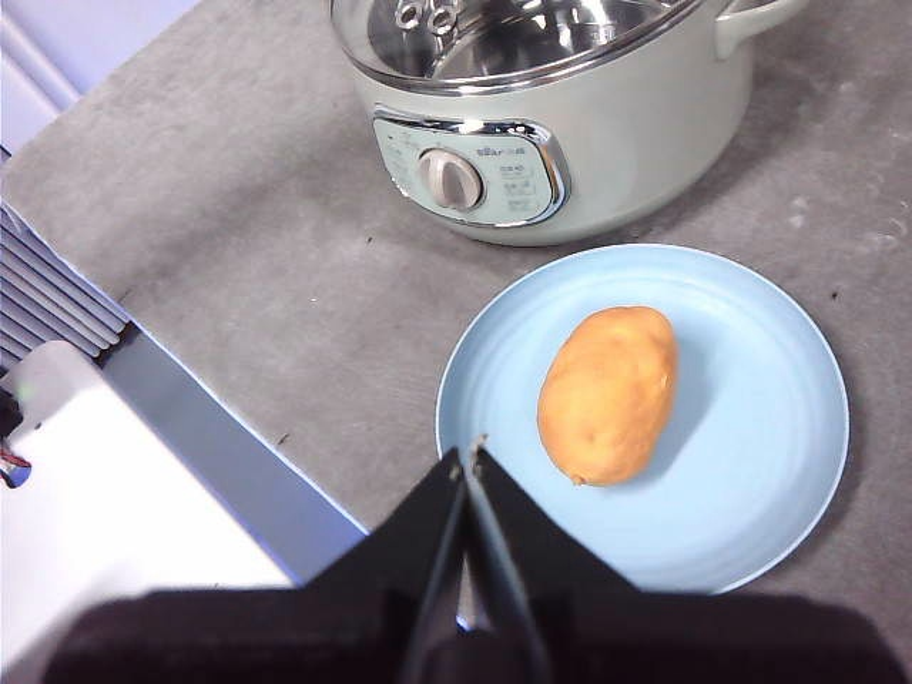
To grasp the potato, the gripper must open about 6.1 cm.
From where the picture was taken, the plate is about 30.8 cm away.
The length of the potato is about 9.3 cm.
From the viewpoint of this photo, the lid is 47.3 cm away.
